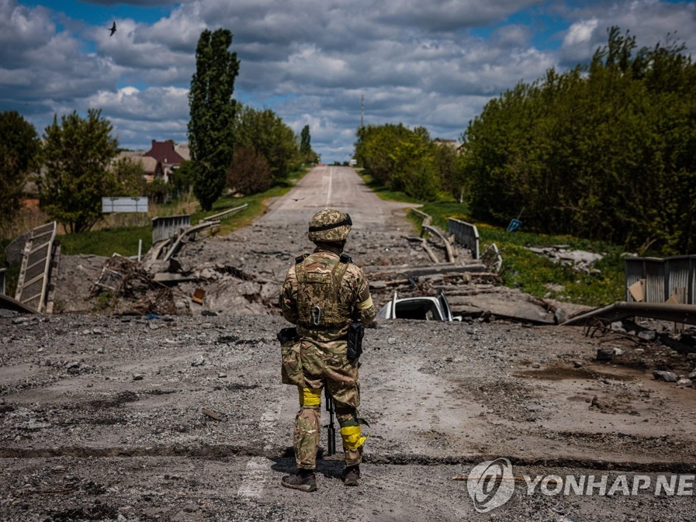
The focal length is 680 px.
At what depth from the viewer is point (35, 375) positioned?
734cm

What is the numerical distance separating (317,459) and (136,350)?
4.48m

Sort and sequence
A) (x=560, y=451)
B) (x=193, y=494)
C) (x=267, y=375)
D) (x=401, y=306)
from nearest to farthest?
1. (x=193, y=494)
2. (x=560, y=451)
3. (x=267, y=375)
4. (x=401, y=306)

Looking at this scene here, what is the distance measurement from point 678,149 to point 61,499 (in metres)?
24.5

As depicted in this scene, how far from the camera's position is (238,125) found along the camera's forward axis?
68464mm

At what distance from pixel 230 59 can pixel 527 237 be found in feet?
77.1

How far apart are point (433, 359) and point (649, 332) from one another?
11.5ft

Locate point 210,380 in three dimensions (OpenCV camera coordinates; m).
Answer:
(-1.46, 1.27, 7.25)

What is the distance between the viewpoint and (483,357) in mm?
8783

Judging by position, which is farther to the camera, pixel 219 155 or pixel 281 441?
pixel 219 155

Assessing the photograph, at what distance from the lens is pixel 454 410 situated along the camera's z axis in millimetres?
6279

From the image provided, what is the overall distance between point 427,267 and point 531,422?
1121 cm

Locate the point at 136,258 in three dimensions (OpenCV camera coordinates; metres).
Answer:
(-6.11, -0.07, 19.69)

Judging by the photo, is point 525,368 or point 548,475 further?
point 525,368

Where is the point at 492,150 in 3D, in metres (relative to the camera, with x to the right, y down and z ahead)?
(7.41, -5.66, 34.95)

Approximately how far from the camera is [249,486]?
4.44 metres

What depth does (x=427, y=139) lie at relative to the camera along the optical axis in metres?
71.6

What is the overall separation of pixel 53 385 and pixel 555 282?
14.0 metres

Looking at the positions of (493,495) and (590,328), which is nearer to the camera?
(493,495)

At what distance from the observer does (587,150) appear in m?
28.7

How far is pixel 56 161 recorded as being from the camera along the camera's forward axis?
96.5 ft

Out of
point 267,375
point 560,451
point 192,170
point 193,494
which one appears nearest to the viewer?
point 193,494

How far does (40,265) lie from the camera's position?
15482 millimetres
